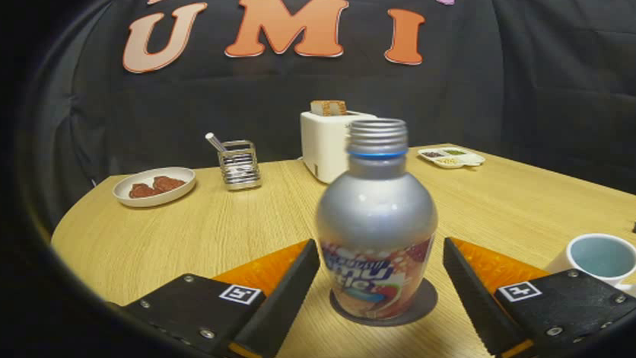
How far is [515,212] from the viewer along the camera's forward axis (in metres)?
0.279

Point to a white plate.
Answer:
[154,186]

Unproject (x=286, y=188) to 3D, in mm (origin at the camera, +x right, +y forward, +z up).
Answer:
(-57, 445, -20)

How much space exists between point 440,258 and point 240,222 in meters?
0.258

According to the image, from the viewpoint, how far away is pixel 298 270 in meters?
0.124

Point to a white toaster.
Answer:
(329, 144)

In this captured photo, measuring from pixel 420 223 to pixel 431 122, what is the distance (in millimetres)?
636

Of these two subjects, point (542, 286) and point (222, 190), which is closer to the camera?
point (542, 286)

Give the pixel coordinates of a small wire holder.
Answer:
[239,164]

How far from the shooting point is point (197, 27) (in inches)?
19.60

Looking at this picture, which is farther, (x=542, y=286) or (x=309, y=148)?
(x=309, y=148)

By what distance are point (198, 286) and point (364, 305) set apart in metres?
0.105

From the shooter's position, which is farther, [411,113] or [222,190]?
[411,113]

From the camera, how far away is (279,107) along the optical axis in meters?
0.602

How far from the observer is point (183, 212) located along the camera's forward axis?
356mm

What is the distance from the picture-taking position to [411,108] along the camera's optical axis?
623mm

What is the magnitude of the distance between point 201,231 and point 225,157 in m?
0.174

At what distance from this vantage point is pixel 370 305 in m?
0.143

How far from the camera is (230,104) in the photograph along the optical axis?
23.30 inches

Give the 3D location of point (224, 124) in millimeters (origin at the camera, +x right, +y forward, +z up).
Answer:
(-250, 605, 153)

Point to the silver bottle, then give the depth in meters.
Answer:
[376, 224], 0.113 meters

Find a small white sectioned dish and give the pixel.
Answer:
(452, 158)

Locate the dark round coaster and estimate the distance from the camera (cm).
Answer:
[424, 308], 16.3 cm
